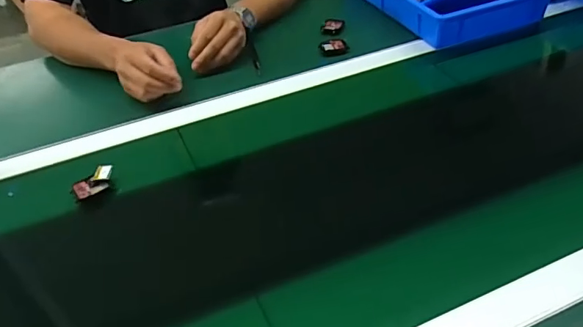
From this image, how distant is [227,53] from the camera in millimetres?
756

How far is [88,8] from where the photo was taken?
923 millimetres

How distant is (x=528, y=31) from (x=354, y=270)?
584mm

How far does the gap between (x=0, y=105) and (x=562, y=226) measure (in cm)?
88.4

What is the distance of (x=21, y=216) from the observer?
66.9 cm

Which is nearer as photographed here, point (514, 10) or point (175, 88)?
point (175, 88)

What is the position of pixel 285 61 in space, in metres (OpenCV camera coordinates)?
(-0.010, -0.166, 0.772)

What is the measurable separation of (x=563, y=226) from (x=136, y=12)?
848 mm

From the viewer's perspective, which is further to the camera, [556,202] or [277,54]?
[277,54]

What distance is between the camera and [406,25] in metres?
0.824

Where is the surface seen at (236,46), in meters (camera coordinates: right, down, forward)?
(-0.089, -0.190, 0.766)

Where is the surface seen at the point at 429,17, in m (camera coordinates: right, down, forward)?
(0.221, -0.235, 0.758)

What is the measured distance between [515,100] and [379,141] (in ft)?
0.650

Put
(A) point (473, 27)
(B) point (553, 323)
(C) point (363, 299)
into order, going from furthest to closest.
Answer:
1. (A) point (473, 27)
2. (C) point (363, 299)
3. (B) point (553, 323)

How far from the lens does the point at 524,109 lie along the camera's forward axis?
635 mm

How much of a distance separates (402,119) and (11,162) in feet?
1.816

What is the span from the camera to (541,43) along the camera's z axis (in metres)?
0.846

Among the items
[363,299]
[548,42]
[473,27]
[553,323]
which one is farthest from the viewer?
[548,42]

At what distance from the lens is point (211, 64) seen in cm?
75.1

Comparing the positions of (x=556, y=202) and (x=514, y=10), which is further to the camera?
(x=514, y=10)

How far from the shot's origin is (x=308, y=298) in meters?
0.472

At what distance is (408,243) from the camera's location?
55.7cm

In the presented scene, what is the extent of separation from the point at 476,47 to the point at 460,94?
17.1 centimetres
